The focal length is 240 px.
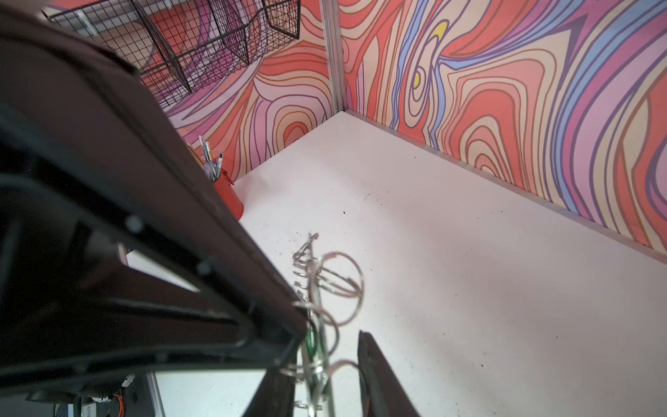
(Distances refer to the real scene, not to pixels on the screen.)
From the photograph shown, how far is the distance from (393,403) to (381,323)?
0.359 metres

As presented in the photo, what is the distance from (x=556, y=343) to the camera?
350mm

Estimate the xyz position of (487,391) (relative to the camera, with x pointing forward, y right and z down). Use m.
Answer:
(0.326, 0.201, 0.225)

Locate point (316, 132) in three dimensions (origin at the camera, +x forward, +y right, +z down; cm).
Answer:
(75.1, -5.5, -22.2)

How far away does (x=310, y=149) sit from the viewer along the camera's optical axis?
701 mm

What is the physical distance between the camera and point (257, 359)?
0.207ft

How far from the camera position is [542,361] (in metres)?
0.339

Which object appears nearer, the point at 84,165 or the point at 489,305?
the point at 84,165

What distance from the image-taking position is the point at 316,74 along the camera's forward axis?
0.725 metres

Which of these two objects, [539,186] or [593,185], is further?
[539,186]

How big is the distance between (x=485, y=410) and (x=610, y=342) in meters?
0.197

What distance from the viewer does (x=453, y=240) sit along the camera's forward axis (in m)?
0.466

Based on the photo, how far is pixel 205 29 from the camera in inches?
19.32

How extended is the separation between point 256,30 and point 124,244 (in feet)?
2.167

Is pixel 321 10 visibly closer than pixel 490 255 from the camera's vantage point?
No

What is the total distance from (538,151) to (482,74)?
176 millimetres

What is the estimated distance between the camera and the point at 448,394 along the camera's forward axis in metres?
0.329

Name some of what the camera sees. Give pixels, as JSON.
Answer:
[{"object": "red pen cup", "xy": [228, 199]}]
